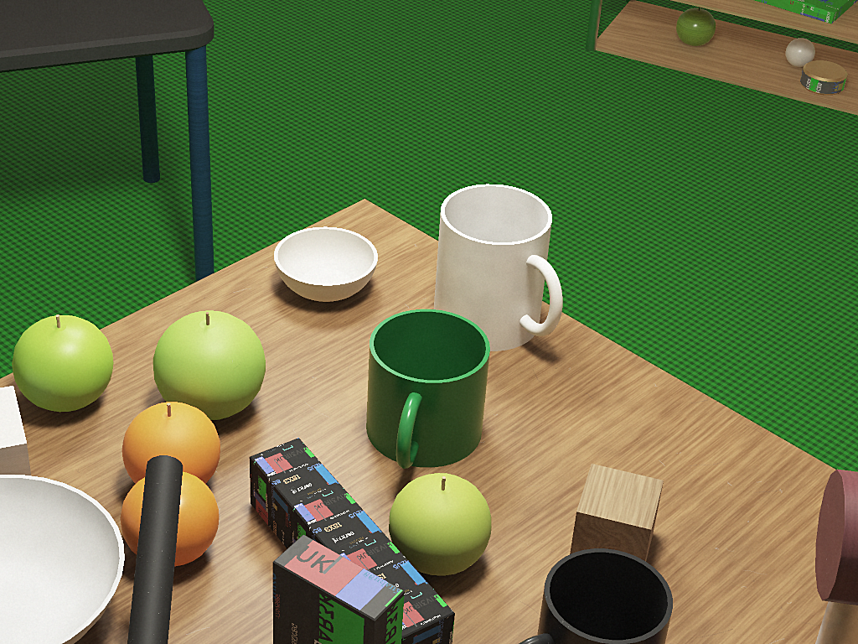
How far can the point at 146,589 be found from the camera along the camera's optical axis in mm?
840

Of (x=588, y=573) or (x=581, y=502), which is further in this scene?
(x=581, y=502)

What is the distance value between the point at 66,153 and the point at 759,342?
1205mm

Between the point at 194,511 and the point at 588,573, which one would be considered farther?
the point at 194,511

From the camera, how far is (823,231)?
2.53 metres

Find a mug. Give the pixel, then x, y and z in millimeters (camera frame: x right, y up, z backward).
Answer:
(497, 269), at (52, 40, -1159)

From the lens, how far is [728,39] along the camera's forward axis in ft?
10.11

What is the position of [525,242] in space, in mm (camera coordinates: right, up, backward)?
(73, 60, -1151)

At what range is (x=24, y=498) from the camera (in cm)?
100.4

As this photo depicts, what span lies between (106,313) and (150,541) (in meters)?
1.42

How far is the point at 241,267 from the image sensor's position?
1.28 meters

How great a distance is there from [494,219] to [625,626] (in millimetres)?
427

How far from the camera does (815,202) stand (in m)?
2.60

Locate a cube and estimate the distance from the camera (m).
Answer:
(617,511), 0.995 m

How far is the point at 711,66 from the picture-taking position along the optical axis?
117.41 inches

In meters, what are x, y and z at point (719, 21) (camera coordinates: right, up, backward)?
(0.603, 0.624, -3.151)

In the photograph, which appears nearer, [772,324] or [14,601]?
[14,601]

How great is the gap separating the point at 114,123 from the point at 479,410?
1.75 metres

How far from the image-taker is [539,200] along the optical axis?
119.9 centimetres
